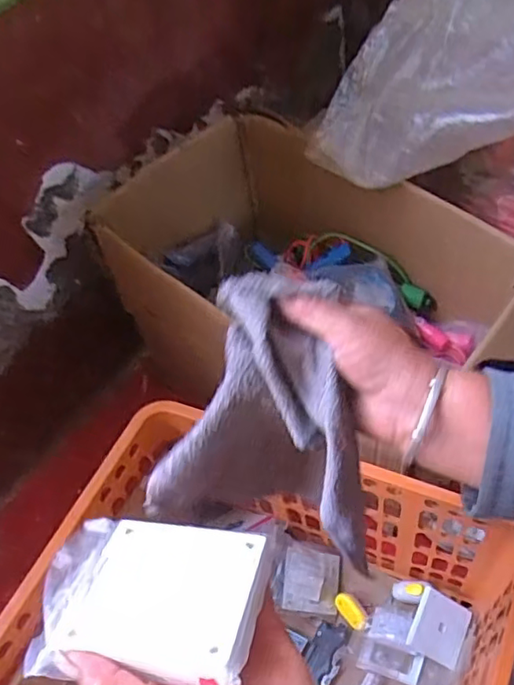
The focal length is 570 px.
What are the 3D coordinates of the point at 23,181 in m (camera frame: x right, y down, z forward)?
(-0.275, -0.179, 0.897)

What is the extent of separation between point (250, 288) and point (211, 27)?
35.77 inches

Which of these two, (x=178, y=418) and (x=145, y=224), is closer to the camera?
(x=178, y=418)

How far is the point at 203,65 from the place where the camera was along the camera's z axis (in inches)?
45.54

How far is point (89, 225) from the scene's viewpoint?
2.881 ft

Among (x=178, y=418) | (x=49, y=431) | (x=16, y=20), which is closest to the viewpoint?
(x=178, y=418)

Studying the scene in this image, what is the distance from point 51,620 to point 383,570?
571mm

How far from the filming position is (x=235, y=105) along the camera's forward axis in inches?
48.30

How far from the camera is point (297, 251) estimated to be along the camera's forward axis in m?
1.015

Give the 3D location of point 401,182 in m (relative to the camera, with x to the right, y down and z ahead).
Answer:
(0.212, -0.208, 0.844)

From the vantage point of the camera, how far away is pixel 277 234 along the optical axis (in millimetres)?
1091

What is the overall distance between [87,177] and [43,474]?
45.2 cm

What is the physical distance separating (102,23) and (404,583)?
2.831 feet

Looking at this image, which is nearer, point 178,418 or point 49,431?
point 178,418

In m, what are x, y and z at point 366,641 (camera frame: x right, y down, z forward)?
(0.144, 0.402, 0.679)

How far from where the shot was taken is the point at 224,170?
1.016m

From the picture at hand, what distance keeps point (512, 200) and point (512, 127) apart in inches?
6.44

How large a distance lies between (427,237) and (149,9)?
52.9cm

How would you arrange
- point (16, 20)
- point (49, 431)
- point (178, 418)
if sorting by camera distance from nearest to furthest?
point (178, 418), point (16, 20), point (49, 431)

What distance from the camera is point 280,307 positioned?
0.366 meters

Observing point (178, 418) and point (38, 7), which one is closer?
point (178, 418)

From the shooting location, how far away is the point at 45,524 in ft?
3.059

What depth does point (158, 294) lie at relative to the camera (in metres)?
0.831
